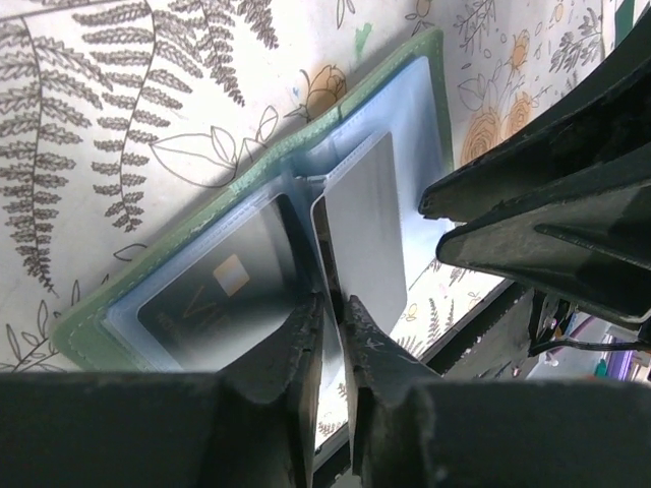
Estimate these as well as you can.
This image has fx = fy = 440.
Assuming the fingertips can cover 50mm in a straight line, is the sage-green cover seen at (x=89, y=345) too far for them to reach? Write 1 for yes and 0 for no.
Answer:
1
is the sage-green cover seen at (x=89, y=345) left or right of the wallet seen at (x=312, y=226) in this picture?
Answer:
Left.
Is it true that advancing the gripper 41mm would make its fingertips overshoot the wallet seen at (x=312, y=226)? Write 1 for yes and 0 for no.
Answer:
1
Picture-wise, does getting the sage-green cover seen at (x=89, y=345) to the wallet seen at (x=312, y=226) require moving it down or up?
Answer:
Up.
